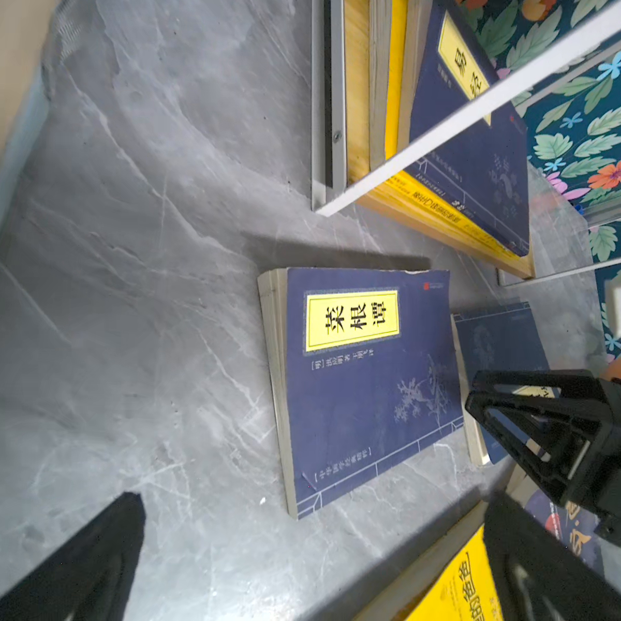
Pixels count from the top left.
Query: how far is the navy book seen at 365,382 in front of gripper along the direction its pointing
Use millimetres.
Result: 128 millimetres
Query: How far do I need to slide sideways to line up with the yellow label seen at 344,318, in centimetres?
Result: right 2.1 centimetres
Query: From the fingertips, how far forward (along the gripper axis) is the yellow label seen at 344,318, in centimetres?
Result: 13.4 centimetres
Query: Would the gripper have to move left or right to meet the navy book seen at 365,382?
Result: right
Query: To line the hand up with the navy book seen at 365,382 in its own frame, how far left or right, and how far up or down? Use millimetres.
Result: right 36 millimetres, then down 56 millimetres
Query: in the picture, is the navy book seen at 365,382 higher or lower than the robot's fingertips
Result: higher
